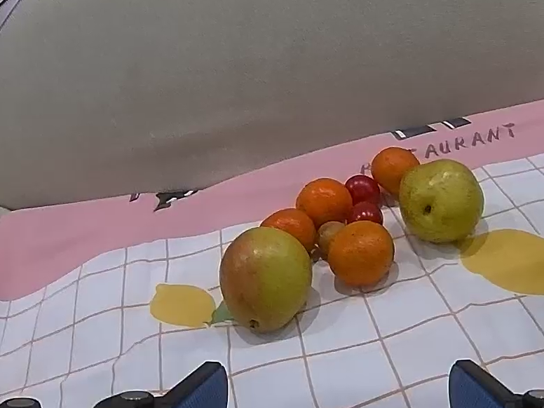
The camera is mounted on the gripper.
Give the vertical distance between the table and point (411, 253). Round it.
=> about 0cm
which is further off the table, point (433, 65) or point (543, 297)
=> point (433, 65)
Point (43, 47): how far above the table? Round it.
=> about 17cm
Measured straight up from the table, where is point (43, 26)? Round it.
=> about 19cm
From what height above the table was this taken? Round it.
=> about 25cm
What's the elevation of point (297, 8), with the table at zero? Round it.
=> about 13cm
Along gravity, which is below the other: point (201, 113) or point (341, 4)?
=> point (201, 113)
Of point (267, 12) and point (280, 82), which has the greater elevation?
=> point (267, 12)
